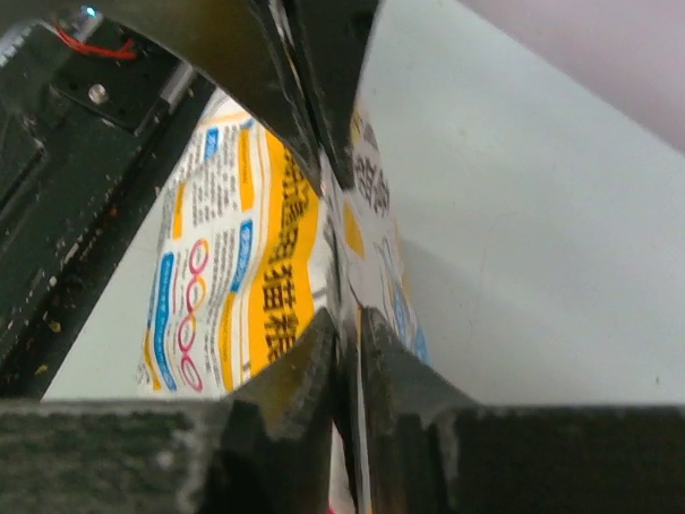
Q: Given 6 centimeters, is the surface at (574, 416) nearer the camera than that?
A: yes
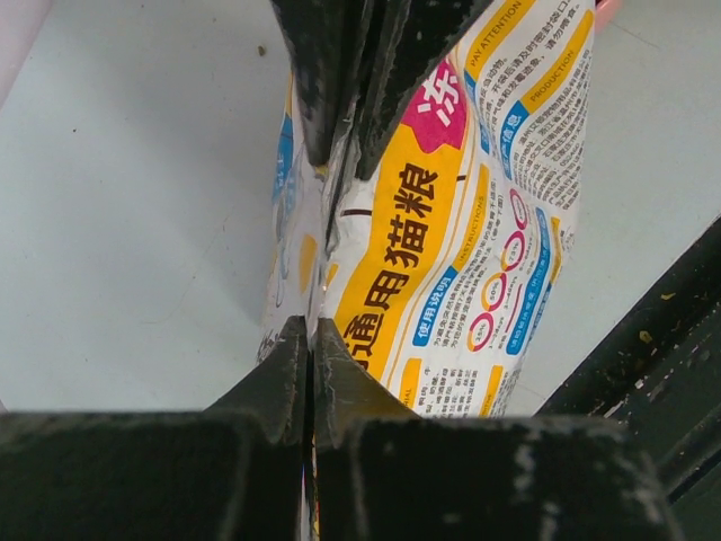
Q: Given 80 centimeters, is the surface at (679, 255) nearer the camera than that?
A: yes
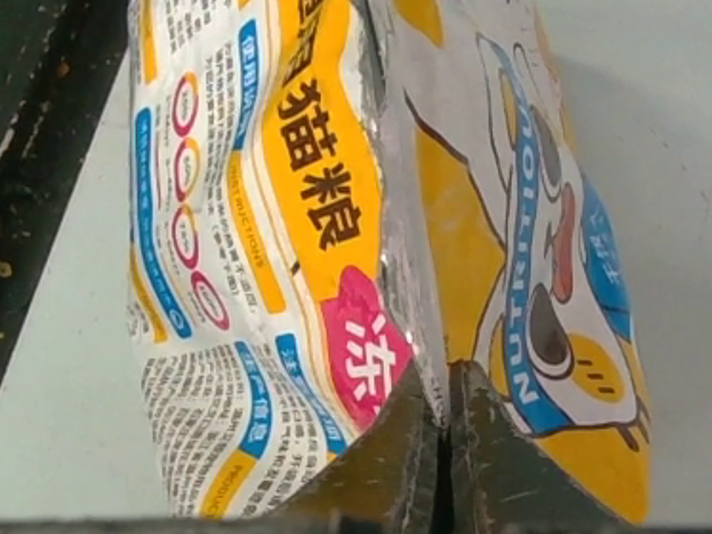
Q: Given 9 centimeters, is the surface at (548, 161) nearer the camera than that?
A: no
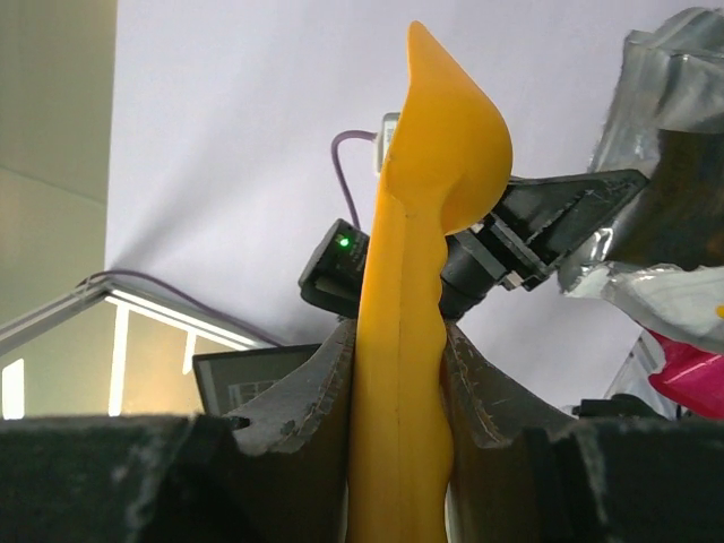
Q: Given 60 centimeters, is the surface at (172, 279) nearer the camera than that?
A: no
